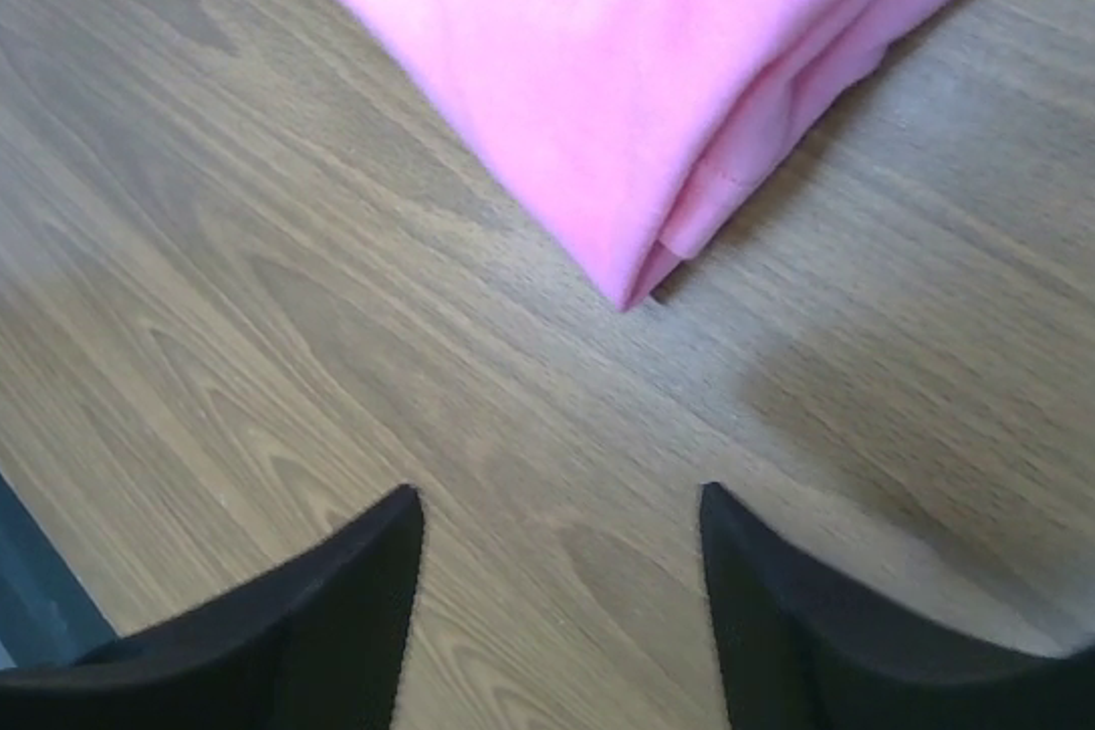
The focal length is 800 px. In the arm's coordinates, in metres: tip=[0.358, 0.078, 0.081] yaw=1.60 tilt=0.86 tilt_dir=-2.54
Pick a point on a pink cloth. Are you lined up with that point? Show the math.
Pink cloth: pixel (670, 109)
Spot straight below the gripper: (702, 435)
Offset right in the image ~ 0.008 m (measured in the arm's xy plane; from this camera angle, the point appears left of the landing spot)
Offset up in the image ~ 0.074 m
Image right, in the arm's axes = (cos(yaw), sin(yaw)) = (cos(1.60), sin(1.60)) = (-0.029, 1.000)
Image up, in the arm's axes = (-sin(yaw), cos(yaw)) = (-1.000, -0.029)
Move = offset right * image right + offset up * image up = 0.008 * (-0.029, 1.000) + 0.074 * (-1.000, -0.029) = (-0.074, 0.006) m
Goal = tip + move = (0.358, 0.078) + (-0.074, 0.006) = (0.284, 0.084) m
Length of the move = sqrt((-0.074)**2 + 0.006**2) = 0.074 m
Lined up (within 0.02 m)? 0.074 >= 0.02, so no
